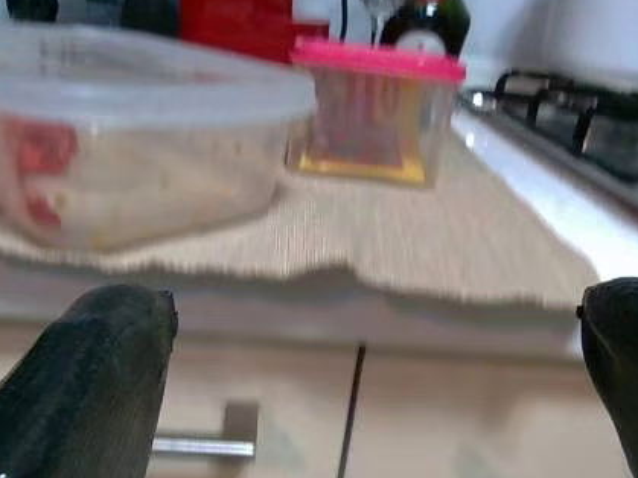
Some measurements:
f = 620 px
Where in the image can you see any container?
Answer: (87, 125)
